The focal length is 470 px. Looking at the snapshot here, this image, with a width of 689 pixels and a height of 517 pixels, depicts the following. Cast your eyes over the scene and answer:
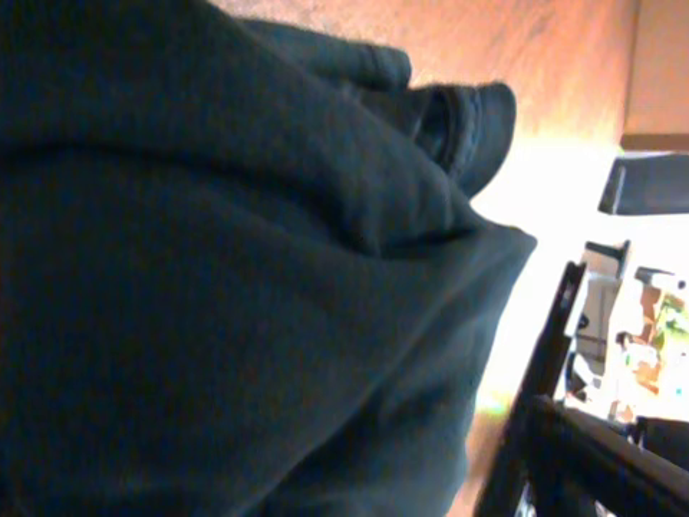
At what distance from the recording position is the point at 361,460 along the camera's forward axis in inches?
4.04

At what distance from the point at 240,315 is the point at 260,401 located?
0.014 m

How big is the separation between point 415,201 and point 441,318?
0.091 ft

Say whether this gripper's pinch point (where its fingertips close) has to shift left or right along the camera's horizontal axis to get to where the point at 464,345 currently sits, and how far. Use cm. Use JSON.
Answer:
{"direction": "right", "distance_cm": 3.9}

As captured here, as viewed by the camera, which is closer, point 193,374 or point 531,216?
point 193,374

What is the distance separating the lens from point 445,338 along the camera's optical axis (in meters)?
0.112

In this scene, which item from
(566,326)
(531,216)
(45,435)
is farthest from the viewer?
(566,326)

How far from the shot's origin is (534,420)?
9.4 centimetres

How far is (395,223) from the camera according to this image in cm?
9.7

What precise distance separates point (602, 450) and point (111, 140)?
8.8cm

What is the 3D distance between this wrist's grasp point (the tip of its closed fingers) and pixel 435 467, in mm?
43

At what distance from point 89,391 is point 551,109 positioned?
1.262 feet

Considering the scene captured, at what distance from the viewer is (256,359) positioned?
7.3 centimetres

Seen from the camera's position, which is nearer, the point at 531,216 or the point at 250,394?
the point at 250,394

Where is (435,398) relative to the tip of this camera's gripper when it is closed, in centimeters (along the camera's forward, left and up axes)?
(2.0, -3.1, 0.0)

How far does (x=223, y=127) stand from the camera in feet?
0.233

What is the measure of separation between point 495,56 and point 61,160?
24.4 centimetres

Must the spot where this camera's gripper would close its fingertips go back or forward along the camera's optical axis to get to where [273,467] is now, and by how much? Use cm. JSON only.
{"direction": "back", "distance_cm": 1.7}

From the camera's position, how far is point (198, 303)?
0.069 metres

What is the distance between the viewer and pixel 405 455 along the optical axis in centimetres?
11.0

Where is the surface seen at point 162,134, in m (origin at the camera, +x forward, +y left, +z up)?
(0.067, 0.027, 0.019)

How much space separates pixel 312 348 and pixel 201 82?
0.046m

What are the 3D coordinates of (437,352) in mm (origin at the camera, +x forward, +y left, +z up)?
(112, -21, -22)

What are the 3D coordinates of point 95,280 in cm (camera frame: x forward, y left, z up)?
(6.4, 3.6, -0.3)

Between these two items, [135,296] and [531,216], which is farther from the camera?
[531,216]

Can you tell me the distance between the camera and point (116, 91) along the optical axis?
66mm

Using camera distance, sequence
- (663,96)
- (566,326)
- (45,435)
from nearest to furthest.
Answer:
(45,435)
(566,326)
(663,96)
